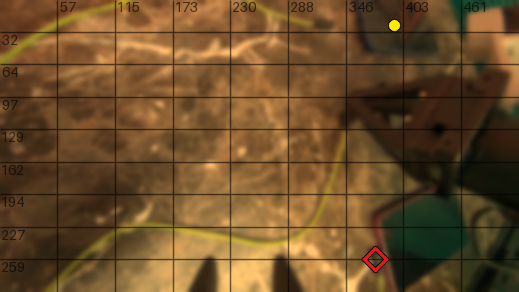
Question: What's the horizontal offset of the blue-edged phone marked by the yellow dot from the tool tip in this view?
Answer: Something like 19.3 cm to the right.

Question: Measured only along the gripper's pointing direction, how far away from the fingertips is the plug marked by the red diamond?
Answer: About 9.4 cm along the axis.

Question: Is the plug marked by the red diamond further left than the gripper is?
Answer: no

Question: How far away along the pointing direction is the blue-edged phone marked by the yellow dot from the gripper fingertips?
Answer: Roughly 27.6 cm ahead of the tips.

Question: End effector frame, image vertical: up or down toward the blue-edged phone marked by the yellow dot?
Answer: Should be up.

